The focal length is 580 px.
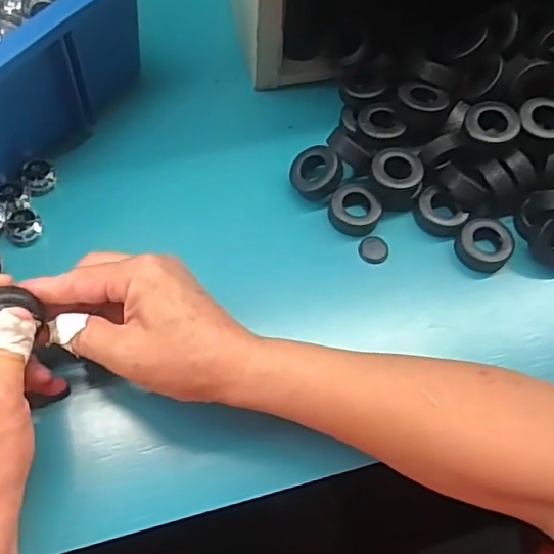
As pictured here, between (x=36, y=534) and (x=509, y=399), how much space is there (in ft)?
0.880

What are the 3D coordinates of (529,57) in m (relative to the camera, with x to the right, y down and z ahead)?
(0.201, -0.175, 0.478)

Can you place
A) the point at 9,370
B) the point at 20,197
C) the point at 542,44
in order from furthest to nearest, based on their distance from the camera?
the point at 542,44 > the point at 20,197 > the point at 9,370

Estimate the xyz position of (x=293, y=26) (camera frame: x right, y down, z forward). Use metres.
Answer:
(0.014, -0.223, 0.522)

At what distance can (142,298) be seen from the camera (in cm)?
30.0

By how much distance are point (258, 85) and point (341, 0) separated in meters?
0.121

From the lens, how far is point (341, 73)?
1.586 feet

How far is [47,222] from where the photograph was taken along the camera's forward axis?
1.419ft

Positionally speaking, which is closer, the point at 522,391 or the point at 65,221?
the point at 522,391

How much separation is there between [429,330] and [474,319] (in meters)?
0.036

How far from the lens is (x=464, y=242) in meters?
0.428

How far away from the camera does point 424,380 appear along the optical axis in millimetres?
314

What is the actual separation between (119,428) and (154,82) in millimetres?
300

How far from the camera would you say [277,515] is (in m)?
0.527

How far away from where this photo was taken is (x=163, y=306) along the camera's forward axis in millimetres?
298

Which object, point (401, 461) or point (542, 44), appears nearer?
point (401, 461)

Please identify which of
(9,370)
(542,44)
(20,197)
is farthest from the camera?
(542,44)

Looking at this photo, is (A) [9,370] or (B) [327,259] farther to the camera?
(B) [327,259]

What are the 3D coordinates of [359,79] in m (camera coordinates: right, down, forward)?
(0.067, -0.164, 0.490)

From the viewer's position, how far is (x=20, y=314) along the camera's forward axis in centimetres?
31.0

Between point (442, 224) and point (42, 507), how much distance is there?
1.069ft

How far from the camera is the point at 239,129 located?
481mm

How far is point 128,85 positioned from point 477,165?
0.289 m
